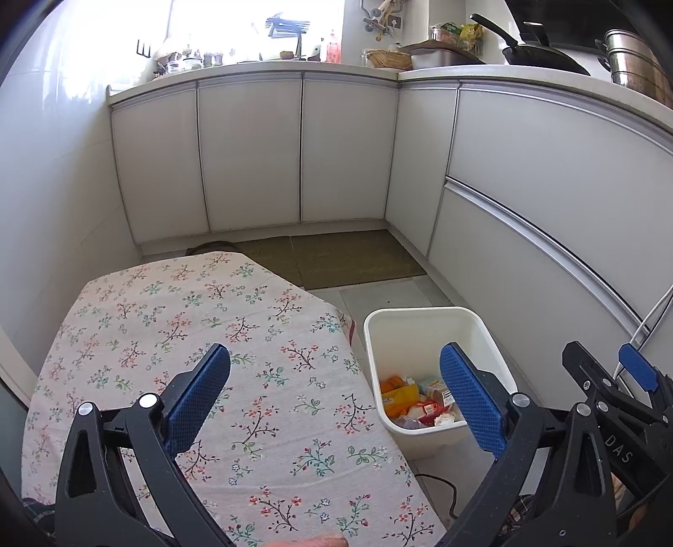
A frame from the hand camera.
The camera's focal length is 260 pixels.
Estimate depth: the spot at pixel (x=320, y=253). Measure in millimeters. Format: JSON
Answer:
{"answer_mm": 1087}
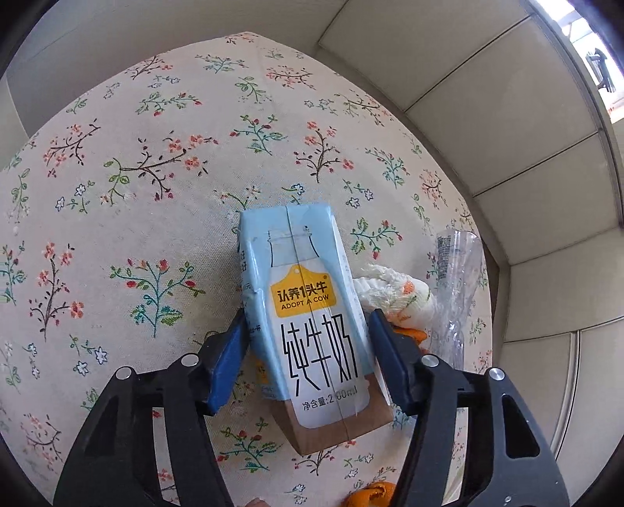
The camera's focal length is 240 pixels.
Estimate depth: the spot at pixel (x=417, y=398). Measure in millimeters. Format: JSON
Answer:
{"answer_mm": 62}
